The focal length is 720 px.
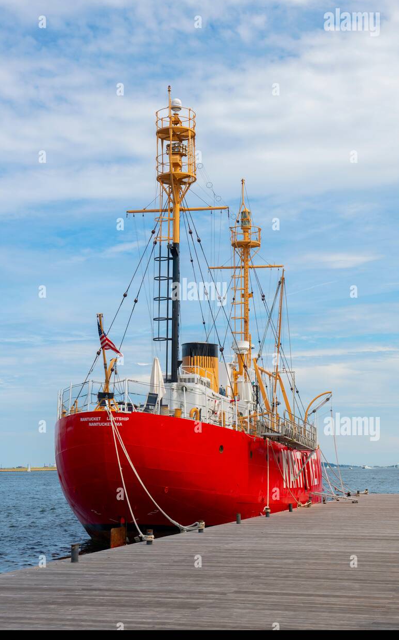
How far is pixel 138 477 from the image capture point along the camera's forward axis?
22507 millimetres

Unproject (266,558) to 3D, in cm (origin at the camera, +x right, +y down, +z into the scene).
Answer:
(142, 506, 1530)

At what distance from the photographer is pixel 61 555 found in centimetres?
3108

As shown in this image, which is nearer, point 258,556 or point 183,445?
point 258,556

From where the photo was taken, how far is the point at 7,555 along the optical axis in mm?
32200

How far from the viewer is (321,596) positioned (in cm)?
1096

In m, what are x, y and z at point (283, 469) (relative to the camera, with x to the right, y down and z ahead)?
(4.34, 7.71, 37.20)

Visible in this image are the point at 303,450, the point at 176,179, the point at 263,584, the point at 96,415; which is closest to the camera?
the point at 263,584

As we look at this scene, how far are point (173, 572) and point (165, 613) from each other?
366 centimetres

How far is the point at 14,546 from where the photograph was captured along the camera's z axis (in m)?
35.4

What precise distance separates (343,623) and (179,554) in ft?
23.9

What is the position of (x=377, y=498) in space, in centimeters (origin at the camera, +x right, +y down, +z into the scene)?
(1011, 1016, 4091)

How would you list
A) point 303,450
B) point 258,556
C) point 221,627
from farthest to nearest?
point 303,450 → point 258,556 → point 221,627

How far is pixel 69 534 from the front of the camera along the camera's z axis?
41179 millimetres

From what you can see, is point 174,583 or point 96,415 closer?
point 174,583

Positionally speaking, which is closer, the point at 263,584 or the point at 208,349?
the point at 263,584

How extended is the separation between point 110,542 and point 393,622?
1625 centimetres

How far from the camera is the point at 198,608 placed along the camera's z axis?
1002cm

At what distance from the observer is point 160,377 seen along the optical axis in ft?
87.0

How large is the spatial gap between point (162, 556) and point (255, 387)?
2853 centimetres

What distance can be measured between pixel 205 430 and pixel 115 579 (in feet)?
41.5

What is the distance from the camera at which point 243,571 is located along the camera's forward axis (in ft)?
44.0
